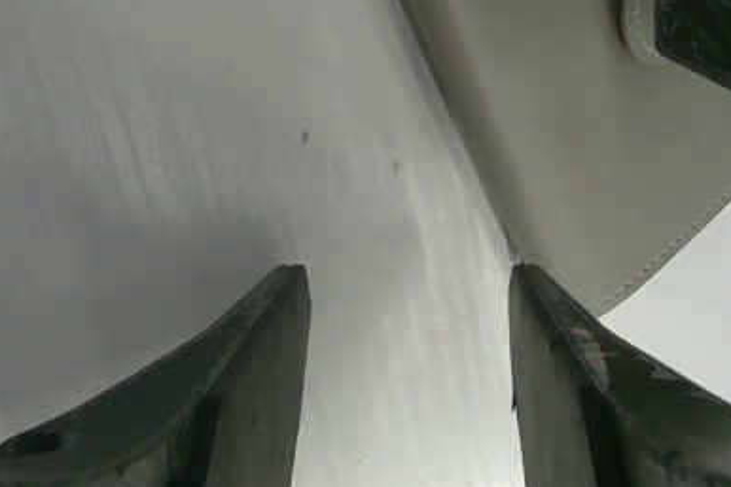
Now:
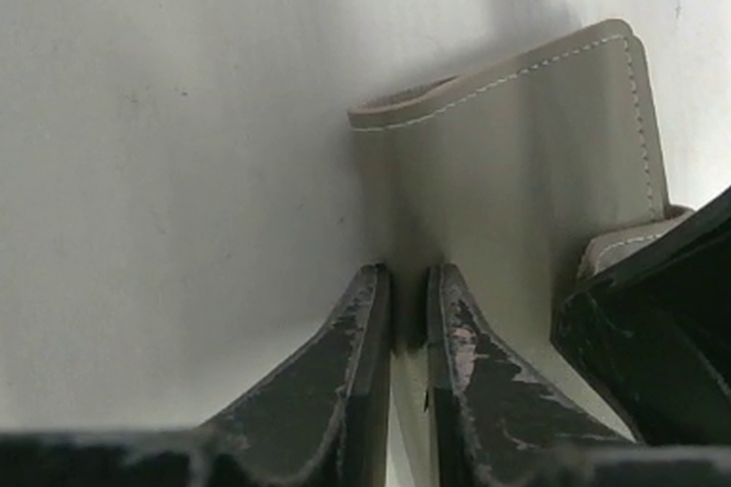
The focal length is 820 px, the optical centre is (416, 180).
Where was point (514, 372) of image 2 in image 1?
on the gripper
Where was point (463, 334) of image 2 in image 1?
on the gripper
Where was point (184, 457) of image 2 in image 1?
on the gripper
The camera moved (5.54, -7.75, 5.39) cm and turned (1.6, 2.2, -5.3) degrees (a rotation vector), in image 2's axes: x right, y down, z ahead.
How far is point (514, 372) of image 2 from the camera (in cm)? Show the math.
In image 1: it moves with the camera, so can't triangulate
Depth by eye: about 9.4 cm
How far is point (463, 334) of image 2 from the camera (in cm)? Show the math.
In image 1: it moves with the camera, so can't triangulate
Depth by eye: about 10.7 cm
